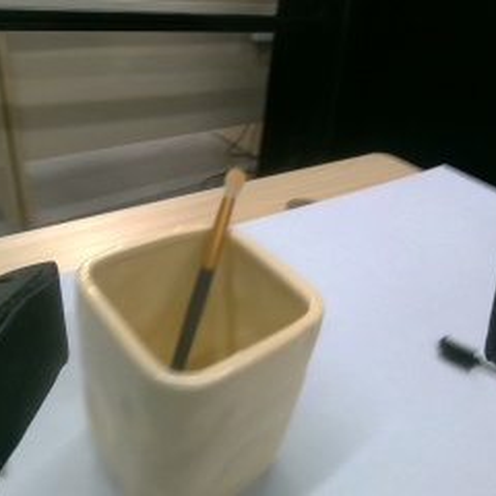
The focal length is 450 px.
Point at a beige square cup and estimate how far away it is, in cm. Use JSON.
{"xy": [191, 424], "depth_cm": 15.0}
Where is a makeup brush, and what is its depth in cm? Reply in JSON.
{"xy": [236, 178], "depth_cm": 21.1}
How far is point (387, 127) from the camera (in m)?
1.36
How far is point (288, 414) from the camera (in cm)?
20.6
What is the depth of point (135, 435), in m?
0.17
